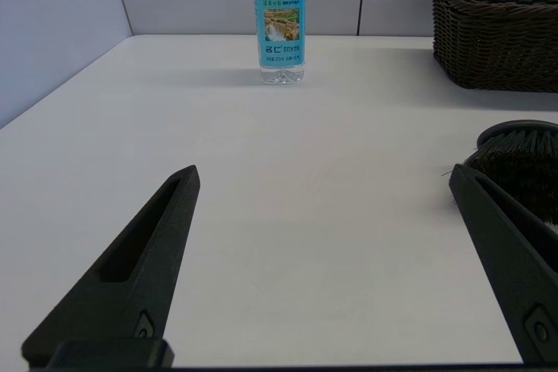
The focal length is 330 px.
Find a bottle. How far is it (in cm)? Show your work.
Pixel: (280, 41)
Edges: (258, 42), (304, 42)
Size in the image = 304 - 258 = 46 px
Physical size ≈ 5.5 cm
Distance from the camera = focal length × physical size / size in the image = 330 × 5.5 / 46 = 39.5 cm
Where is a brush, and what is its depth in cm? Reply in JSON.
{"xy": [553, 175], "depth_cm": 22.5}
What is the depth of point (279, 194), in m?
0.271
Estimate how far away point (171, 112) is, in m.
0.375
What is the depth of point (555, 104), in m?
0.392
